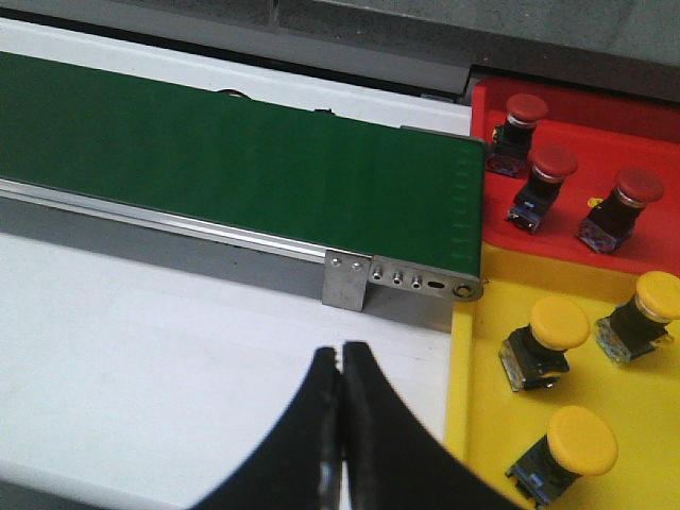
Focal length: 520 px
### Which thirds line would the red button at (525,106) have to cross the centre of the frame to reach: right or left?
Left

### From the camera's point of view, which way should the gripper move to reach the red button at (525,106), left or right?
Right

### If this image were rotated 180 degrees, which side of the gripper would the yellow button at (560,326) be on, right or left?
Left

